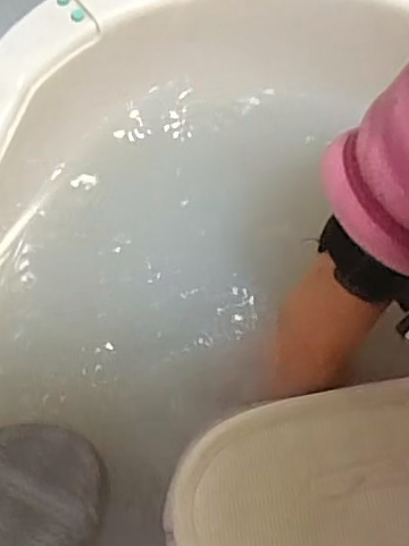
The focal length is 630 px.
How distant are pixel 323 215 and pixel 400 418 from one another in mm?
163

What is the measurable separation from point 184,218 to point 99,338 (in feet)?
0.388

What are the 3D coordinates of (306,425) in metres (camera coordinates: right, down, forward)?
(0.065, 0.100, 0.435)

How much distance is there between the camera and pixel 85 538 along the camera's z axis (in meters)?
0.404

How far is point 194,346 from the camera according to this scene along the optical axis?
19.20 inches

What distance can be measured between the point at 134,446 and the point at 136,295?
11.3cm

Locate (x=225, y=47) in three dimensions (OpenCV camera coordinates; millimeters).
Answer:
(16, -184, 515)

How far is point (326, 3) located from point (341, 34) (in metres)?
0.033

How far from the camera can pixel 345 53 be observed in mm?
543

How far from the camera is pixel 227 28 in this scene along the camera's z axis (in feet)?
1.645

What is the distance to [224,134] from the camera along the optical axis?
0.529 meters

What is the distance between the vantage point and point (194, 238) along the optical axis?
509 millimetres

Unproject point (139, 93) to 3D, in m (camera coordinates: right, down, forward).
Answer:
(-0.056, -0.152, 0.528)

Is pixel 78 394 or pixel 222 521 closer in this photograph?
pixel 222 521

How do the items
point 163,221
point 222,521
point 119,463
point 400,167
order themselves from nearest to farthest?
point 400,167 → point 222,521 → point 119,463 → point 163,221

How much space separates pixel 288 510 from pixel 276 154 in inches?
10.70

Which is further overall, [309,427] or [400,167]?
[309,427]

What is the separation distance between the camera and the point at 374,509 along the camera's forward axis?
16.17 inches

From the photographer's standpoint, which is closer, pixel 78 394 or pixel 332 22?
pixel 78 394

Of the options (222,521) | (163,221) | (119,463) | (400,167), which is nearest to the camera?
(400,167)

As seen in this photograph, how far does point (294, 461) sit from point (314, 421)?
0.030 metres

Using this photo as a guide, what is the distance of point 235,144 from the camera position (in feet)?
1.732

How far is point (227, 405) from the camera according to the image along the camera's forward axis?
0.481 metres
